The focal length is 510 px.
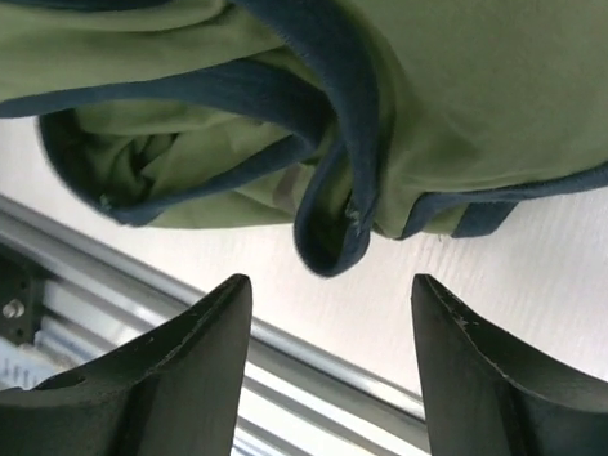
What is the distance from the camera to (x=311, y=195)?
0.171m

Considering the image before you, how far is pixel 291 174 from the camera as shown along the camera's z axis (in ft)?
0.704

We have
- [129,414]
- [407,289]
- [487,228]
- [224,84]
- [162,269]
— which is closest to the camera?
[129,414]

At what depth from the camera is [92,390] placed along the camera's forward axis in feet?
0.235

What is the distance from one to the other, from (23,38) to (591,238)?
21.6 centimetres

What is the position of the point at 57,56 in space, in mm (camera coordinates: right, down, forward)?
(-64, -45, 135)

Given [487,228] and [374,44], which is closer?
[374,44]

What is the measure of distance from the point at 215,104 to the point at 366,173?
49 mm

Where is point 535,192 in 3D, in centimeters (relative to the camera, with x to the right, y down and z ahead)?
(7.2, -1.1, 15.2)

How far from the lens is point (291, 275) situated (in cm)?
28.3

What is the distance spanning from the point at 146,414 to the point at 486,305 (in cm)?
20.1

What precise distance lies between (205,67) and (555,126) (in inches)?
3.76

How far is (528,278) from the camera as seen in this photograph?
22.4 cm

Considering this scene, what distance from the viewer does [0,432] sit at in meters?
0.044

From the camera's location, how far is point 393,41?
0.123 meters

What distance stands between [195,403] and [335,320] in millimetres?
193

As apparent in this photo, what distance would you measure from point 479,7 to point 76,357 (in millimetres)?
369

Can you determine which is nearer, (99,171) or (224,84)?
(224,84)

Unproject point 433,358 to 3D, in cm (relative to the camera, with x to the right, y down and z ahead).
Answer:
(2.9, 2.9, 11.1)

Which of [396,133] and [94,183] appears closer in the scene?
[396,133]

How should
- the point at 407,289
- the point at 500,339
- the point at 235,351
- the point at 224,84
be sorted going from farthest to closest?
1. the point at 407,289
2. the point at 224,84
3. the point at 235,351
4. the point at 500,339

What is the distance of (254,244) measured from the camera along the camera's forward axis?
0.953ft

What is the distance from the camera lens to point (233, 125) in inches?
8.17
